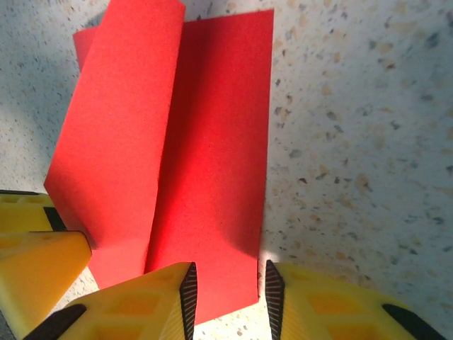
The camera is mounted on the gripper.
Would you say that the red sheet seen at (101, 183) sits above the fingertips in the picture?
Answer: yes
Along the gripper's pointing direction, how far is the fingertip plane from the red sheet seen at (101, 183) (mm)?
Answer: 35 mm
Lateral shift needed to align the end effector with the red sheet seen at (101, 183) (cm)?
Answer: left by 5.5 cm
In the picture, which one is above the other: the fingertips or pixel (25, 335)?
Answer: the fingertips
